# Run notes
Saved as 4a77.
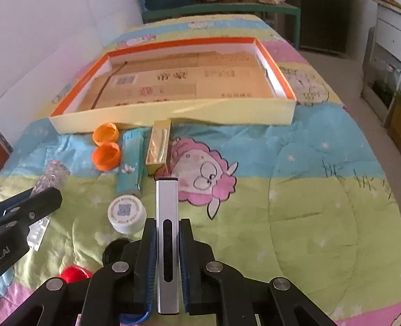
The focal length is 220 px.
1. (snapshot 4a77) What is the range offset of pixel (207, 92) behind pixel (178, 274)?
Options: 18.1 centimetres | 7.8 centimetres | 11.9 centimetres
18.1 centimetres
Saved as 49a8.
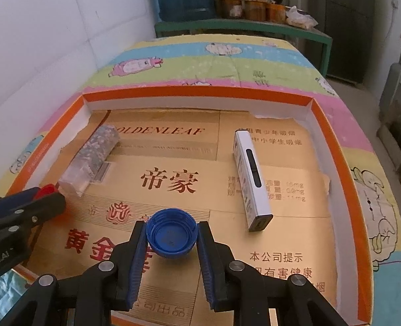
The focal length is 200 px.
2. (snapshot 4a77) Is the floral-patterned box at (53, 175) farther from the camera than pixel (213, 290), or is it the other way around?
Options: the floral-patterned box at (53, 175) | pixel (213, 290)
the floral-patterned box at (53, 175)
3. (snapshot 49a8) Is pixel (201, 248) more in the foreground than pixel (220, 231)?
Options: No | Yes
Yes
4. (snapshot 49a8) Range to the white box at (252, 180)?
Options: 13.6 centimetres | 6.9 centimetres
13.6 centimetres
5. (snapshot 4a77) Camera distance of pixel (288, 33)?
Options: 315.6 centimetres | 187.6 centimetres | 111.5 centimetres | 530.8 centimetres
187.6 centimetres
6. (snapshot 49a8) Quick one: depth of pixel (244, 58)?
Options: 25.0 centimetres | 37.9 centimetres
37.9 centimetres
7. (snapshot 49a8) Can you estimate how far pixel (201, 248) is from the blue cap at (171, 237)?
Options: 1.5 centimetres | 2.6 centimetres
2.6 centimetres
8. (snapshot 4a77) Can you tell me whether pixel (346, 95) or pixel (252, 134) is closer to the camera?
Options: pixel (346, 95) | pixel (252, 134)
pixel (252, 134)
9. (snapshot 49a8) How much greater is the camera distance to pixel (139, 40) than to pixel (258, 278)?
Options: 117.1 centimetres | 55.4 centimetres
55.4 centimetres
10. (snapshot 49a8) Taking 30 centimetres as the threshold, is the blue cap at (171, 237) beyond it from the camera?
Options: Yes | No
No
